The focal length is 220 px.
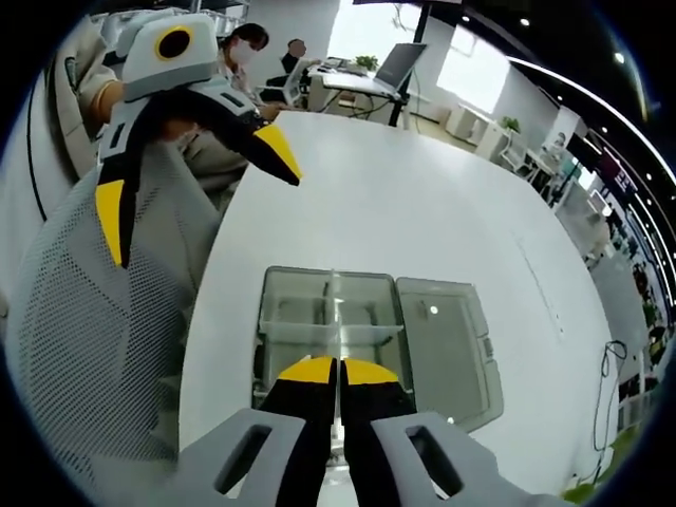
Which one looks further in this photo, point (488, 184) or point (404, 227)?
point (488, 184)

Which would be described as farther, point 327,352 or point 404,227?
point 404,227

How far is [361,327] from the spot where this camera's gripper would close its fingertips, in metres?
0.043

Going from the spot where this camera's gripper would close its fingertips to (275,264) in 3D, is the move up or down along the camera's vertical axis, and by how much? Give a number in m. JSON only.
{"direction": "up", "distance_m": 0.055}

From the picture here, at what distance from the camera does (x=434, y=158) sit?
1.783 feet

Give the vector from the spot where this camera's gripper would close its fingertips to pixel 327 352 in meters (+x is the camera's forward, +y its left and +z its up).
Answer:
(0.069, 0.014, -0.025)

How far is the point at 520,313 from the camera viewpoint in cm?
26.5

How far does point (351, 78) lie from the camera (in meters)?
0.731

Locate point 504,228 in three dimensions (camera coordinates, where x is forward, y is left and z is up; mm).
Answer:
(405, -378, 68)

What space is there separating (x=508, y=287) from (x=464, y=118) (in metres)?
4.579

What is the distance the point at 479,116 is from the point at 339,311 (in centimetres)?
469.6

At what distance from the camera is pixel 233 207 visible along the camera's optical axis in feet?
0.947

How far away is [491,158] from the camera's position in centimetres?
269.9

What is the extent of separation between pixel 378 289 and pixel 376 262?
64 mm

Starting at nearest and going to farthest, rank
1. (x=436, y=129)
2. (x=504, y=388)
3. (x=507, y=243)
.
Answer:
1. (x=504, y=388)
2. (x=507, y=243)
3. (x=436, y=129)

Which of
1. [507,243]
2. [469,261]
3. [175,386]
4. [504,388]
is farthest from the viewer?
[507,243]

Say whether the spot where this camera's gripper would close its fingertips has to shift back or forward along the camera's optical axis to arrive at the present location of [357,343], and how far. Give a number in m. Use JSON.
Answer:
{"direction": "forward", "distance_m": 0.076}

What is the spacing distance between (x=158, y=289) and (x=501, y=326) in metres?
0.428

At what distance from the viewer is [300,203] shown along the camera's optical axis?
31.5 cm

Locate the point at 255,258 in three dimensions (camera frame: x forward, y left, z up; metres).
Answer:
(0.245, 0.096, 0.000)

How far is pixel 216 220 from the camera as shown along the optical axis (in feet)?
0.883

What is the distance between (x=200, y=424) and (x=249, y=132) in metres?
0.239

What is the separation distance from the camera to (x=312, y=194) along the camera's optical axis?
1.092ft

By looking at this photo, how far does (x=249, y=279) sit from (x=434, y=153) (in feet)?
2.016

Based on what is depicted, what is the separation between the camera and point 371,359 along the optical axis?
19.6cm

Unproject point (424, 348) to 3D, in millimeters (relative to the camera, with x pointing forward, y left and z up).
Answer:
(186, -80, -83)

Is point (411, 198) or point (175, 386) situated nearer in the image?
point (175, 386)
